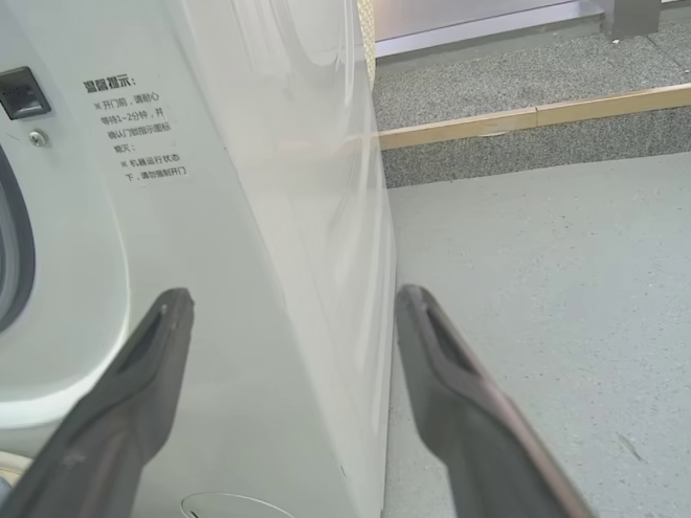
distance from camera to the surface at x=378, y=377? About 20.3 inches from the camera.
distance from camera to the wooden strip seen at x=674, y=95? About 30.2 inches from the camera.
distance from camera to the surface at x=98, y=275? About 10.8 inches from the camera.
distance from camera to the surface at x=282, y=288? About 9.8 inches from the camera.
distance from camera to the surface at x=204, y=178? About 8.0 inches from the camera.
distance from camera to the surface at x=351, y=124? About 18.1 inches from the camera.
